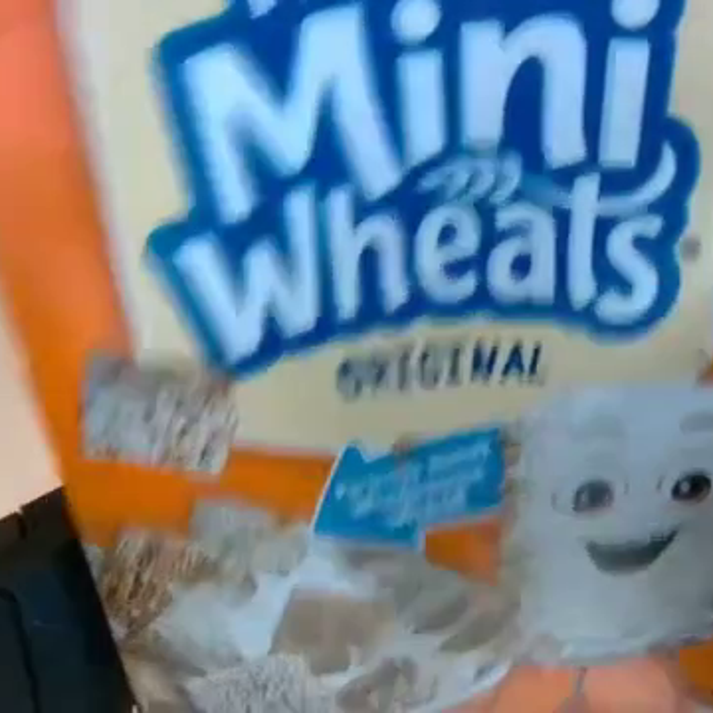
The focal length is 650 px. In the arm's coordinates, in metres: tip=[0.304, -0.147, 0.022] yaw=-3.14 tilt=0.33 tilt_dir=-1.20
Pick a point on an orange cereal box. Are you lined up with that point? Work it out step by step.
Orange cereal box: at (422, 244)
Where the gripper would land: (420, 459)
Gap right in the picture ≈ 0.001 m
Gap up in the picture ≈ 0.029 m
Picture right, in the arm's axes = (cos(yaw), sin(yaw)) = (cos(-3.14), sin(-3.14)) = (-1.000, -0.002)
Picture up, in the arm's axes = (-sin(yaw), cos(yaw)) = (0.002, -1.000)
Move = gap right × picture right + gap up × picture up = 0.001 × (-1.000, -0.002) + 0.029 × (0.002, -1.000) = (-0.001, -0.029) m
Target = tip + move = (0.304, -0.147) + (-0.001, -0.029) = (0.303, -0.176) m
Distance to move = √((-0.001)² + (-0.029)²) = 0.029 m
Lined up (within 0.02 m)? 0.029 ≥ 0.02, so no
